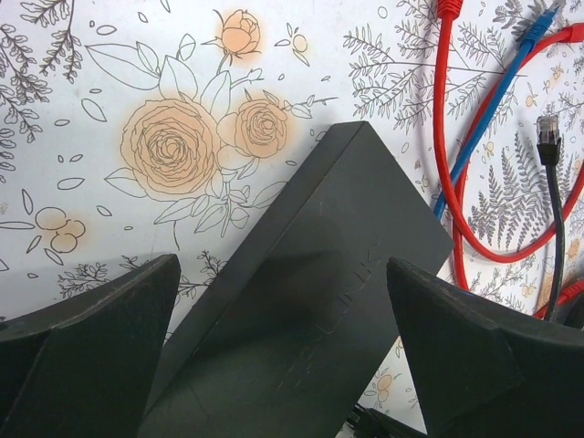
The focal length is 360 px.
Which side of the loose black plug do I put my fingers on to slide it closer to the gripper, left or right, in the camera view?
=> right
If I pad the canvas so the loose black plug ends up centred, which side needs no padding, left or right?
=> left
